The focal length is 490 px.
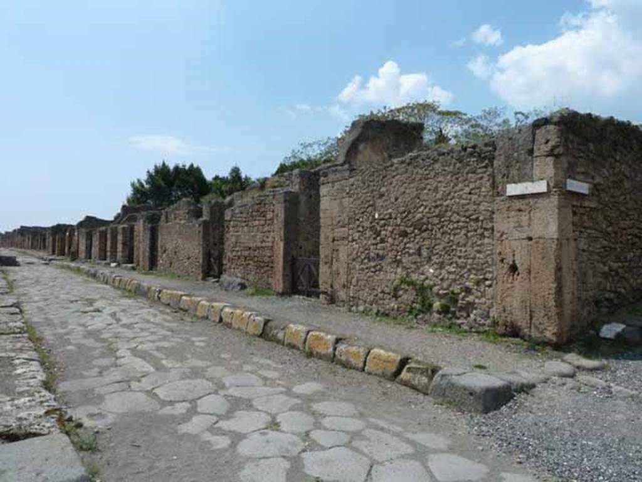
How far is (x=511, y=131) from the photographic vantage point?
20.5 ft

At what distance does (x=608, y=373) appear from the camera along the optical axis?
4918 mm

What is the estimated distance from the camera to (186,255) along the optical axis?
617 inches

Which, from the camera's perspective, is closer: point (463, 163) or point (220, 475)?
point (220, 475)

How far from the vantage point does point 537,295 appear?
5836mm

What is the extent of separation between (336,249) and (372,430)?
19.5 ft

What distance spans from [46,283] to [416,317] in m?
11.6

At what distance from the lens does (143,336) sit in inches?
266

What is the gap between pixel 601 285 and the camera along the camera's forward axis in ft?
20.9

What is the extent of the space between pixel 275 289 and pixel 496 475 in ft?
28.3

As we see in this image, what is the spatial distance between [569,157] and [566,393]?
2.94 m

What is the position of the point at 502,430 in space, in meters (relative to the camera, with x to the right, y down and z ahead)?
(1.29, 1.34, 3.51)

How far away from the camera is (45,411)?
129 inches

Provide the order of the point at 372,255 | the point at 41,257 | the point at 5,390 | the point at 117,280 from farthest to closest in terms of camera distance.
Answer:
the point at 41,257 > the point at 117,280 > the point at 372,255 > the point at 5,390

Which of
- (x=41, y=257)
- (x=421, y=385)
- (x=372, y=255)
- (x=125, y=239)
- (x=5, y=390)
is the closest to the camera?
(x=5, y=390)

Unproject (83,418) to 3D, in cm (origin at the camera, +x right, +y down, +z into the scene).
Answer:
(-170, 128, 354)

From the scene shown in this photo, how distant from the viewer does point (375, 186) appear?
844cm

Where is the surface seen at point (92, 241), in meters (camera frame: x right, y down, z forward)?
(-12.33, 0.02, 26.61)

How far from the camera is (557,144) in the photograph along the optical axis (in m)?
5.78

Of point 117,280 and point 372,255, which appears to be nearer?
point 372,255

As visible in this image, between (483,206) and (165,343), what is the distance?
14.8ft

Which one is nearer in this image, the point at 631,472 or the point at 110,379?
the point at 631,472

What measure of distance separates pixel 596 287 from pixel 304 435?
4.74 metres
